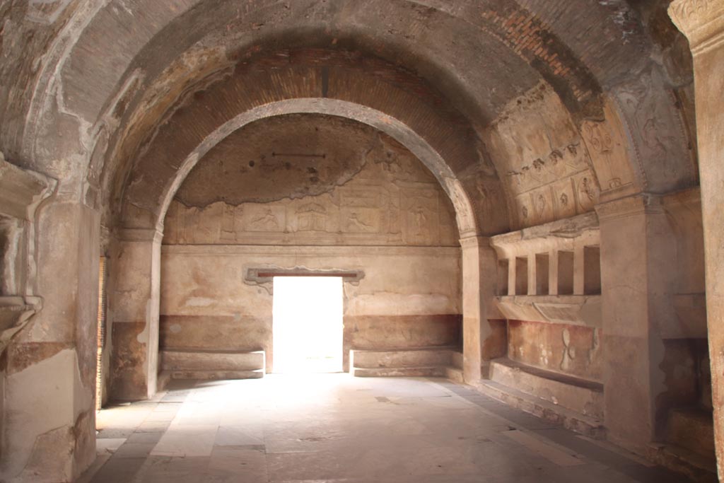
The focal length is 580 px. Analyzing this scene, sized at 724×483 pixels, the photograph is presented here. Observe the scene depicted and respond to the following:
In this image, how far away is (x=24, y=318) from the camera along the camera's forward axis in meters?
4.18

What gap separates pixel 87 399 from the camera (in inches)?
187

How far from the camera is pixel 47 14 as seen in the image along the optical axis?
388cm

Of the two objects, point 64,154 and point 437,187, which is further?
point 437,187

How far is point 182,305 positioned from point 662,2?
796cm

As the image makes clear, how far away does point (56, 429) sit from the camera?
432 centimetres

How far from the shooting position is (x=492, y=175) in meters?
8.33

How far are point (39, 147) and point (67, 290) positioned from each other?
1.08 meters

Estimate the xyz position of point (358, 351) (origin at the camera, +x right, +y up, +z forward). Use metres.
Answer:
(-0.07, -1.84, 9.84)

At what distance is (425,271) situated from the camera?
34.3 ft

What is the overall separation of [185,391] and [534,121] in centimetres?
592

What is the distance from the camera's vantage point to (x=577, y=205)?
22.1 feet

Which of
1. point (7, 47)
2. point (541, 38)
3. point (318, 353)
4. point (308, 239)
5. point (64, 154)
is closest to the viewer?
point (7, 47)

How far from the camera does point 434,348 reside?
10.1m

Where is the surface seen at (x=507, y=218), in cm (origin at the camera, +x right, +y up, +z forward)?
(209, 34, 841)

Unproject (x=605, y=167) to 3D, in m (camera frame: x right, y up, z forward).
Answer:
(2.37, 0.72, 5.70)

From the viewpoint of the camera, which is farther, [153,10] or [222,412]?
[222,412]

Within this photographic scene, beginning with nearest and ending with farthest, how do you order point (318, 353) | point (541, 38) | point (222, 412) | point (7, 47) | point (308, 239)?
point (7, 47) < point (541, 38) < point (222, 412) < point (308, 239) < point (318, 353)

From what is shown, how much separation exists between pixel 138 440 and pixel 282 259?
473 centimetres

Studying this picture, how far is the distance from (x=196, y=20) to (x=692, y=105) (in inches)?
177

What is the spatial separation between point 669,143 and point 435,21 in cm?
291

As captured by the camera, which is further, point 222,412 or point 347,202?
point 347,202

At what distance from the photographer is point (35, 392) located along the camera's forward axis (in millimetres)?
4293
